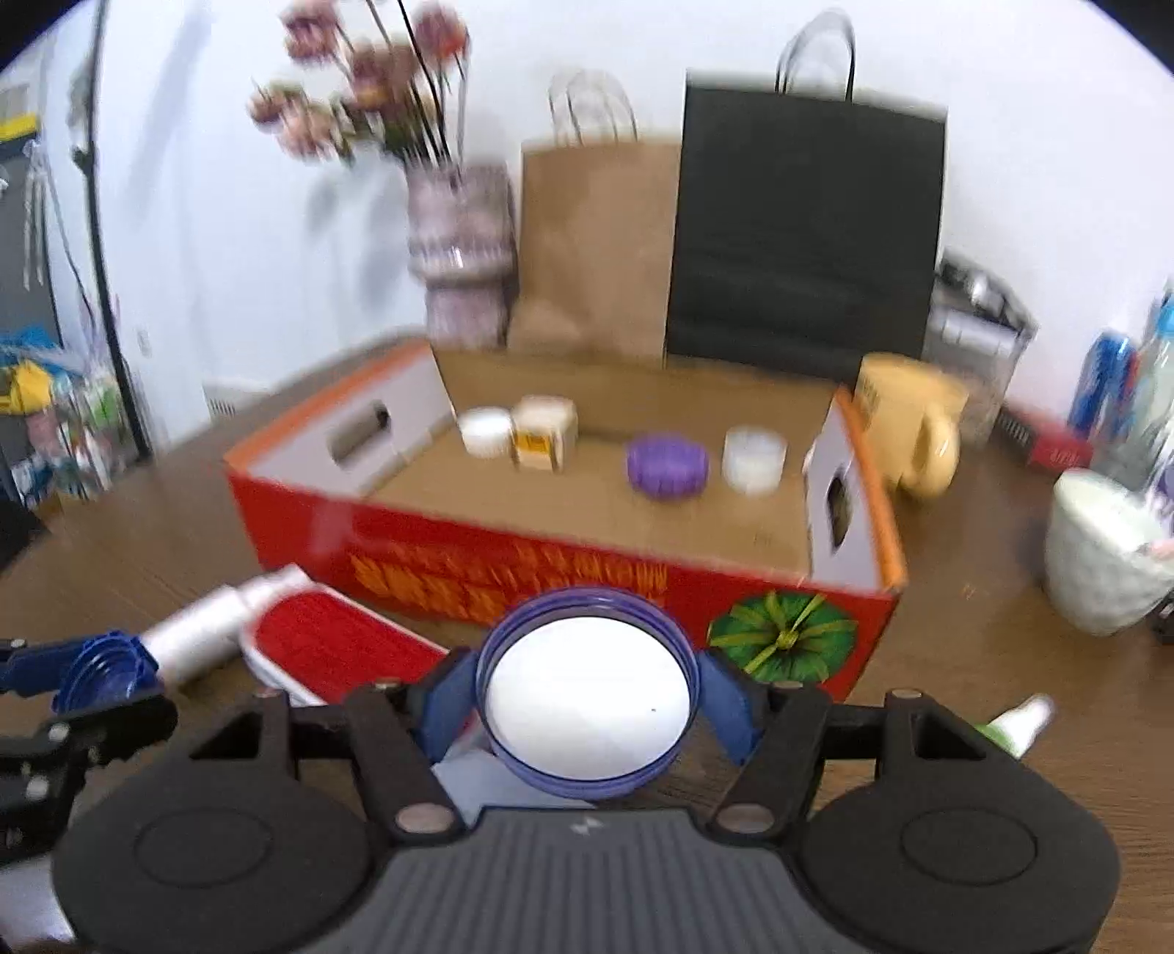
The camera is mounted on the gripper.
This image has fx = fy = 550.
If the purple cap at (666,465) were turned to face away from the yellow mug, which way would it face in the image, right or left?
A. right B. left
B
Which sits closer to the frame's left border: the yellow mug or the purple cap at (666,465)?
A. the yellow mug B. the purple cap
B
